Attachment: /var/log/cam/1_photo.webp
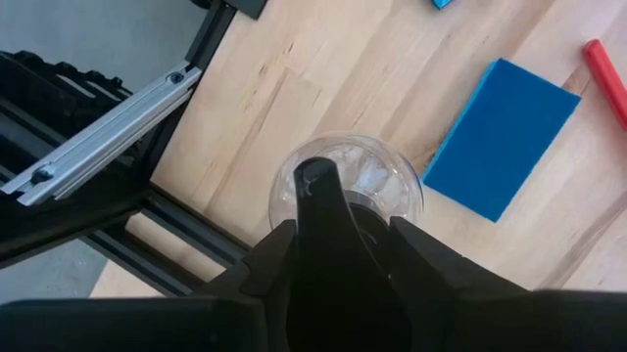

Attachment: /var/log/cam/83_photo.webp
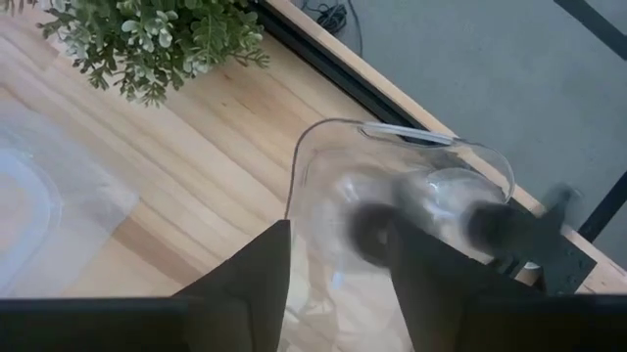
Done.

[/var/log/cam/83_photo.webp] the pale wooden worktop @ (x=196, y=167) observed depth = 33.8 cm.
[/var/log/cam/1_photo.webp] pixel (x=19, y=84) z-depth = 28.0 cm.
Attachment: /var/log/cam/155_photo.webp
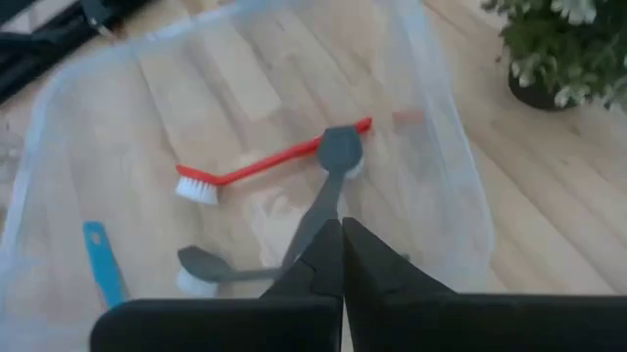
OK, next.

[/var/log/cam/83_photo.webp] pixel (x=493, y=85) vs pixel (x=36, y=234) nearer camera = Pixel (x=36, y=234).
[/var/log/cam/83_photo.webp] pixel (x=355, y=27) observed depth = 119.6 cm.
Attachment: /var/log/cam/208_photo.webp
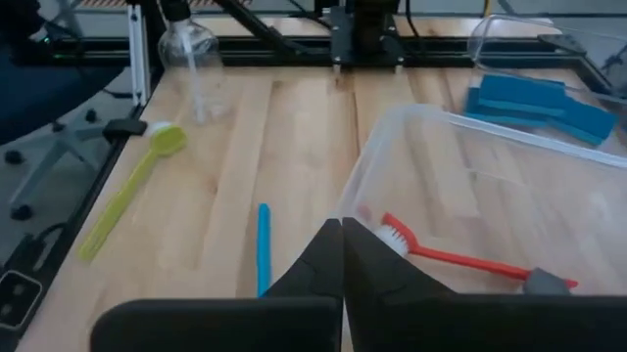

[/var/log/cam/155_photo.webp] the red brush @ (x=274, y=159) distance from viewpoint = 30.6 cm.
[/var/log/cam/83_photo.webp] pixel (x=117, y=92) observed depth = 33.7 cm.
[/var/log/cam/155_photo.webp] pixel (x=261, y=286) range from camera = 28.4 cm.
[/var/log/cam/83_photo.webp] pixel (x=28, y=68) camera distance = 33.5 cm.
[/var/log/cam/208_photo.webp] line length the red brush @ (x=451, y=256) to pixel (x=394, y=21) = 48.5 cm.
